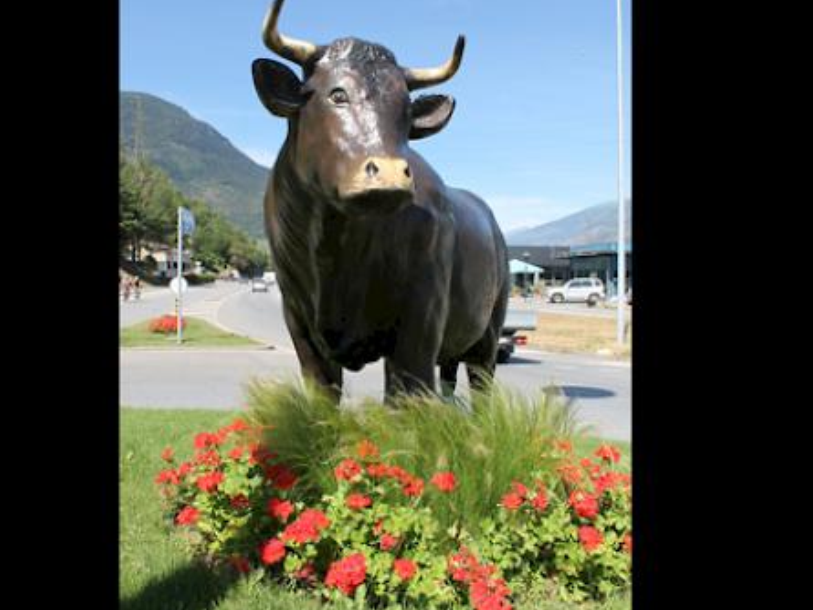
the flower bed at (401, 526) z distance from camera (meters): 2.96
